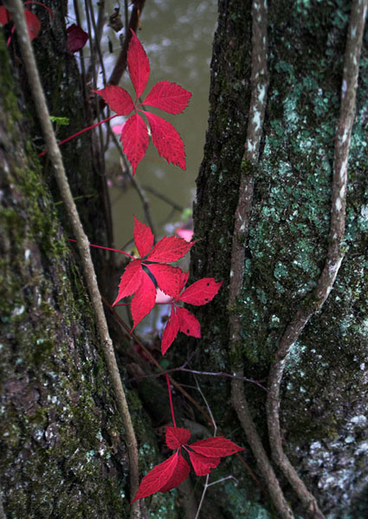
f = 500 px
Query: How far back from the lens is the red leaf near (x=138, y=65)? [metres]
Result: 0.579m
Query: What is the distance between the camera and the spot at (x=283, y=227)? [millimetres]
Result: 624mm
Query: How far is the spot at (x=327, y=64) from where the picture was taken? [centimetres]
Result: 54.3cm
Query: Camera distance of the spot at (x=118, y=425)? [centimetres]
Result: 65.6cm
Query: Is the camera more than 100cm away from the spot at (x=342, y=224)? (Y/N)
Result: N
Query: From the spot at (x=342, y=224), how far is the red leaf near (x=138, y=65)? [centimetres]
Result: 30.5cm
